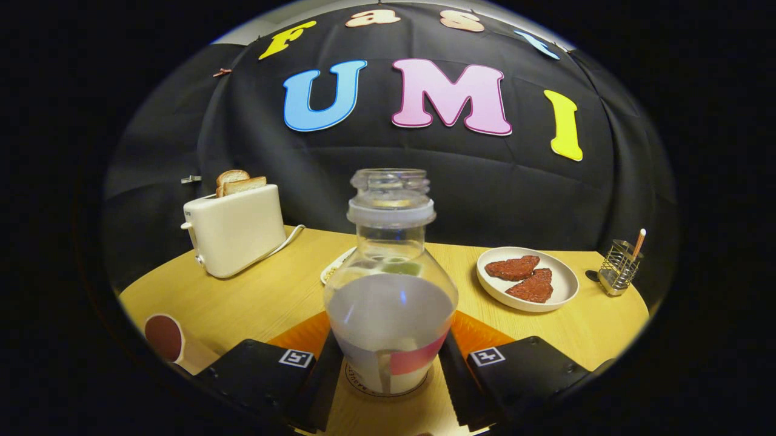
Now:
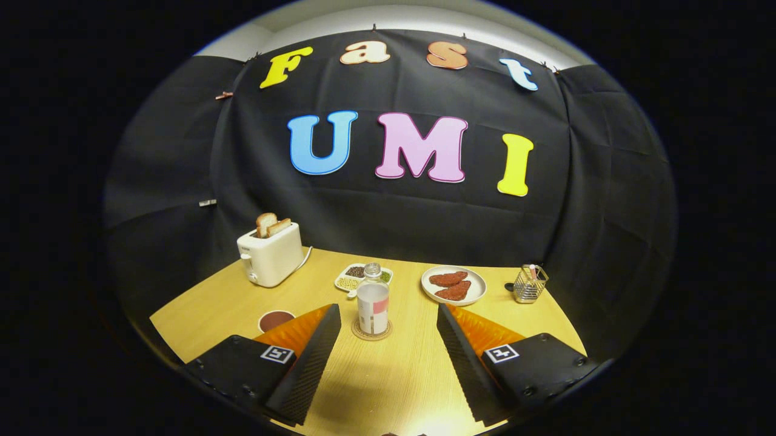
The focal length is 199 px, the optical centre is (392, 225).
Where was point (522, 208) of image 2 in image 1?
[579, 176]
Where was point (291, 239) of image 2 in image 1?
[262, 205]
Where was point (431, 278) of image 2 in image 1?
[490, 268]
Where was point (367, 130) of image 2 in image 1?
[379, 77]
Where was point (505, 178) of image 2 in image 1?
[558, 137]
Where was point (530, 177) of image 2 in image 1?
[582, 140]
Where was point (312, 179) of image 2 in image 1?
[308, 138]
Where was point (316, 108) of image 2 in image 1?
[317, 64]
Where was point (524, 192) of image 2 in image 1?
[579, 157]
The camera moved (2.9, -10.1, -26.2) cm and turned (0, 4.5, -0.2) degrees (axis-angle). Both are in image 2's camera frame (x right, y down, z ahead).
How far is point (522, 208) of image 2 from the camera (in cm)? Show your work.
Match in image 1: (579, 176)
Lens distortion: too large to triangulate
Estimated depth: about 74.2 cm
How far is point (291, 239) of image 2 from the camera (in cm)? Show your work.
Match in image 1: (262, 205)
Lens distortion: too large to triangulate
Estimated depth: about 58.9 cm
